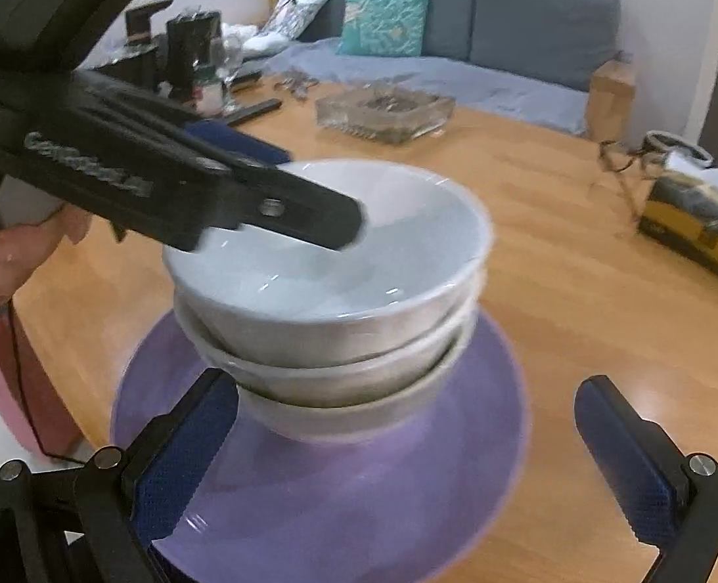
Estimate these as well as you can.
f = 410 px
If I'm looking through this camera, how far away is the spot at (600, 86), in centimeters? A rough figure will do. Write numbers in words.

Seventy-seven centimetres

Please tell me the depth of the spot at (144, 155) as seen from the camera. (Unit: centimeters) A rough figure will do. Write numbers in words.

Eight centimetres

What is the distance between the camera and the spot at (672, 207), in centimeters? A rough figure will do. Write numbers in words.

Twenty-eight centimetres

